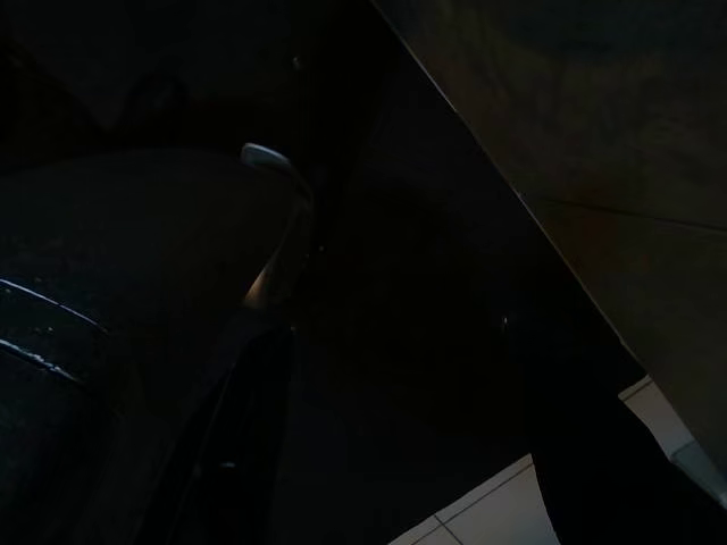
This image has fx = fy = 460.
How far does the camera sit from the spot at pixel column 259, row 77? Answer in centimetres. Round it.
60 cm
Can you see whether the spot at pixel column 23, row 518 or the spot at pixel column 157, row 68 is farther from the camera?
The spot at pixel column 157, row 68
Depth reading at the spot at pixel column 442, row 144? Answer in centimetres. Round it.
62 cm
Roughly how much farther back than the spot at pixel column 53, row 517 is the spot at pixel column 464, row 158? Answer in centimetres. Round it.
51 cm
